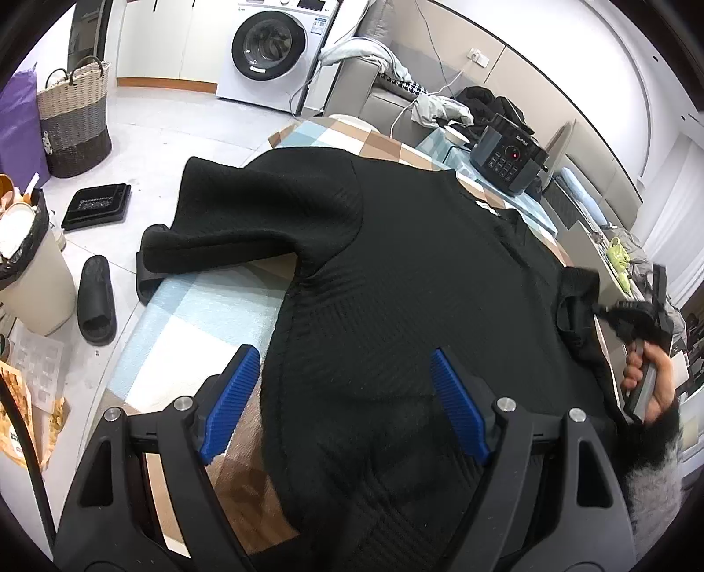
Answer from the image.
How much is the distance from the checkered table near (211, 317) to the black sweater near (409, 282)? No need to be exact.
roughly 184 mm
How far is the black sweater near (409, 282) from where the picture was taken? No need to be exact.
roughly 262 mm
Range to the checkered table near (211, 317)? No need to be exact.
roughly 201 mm
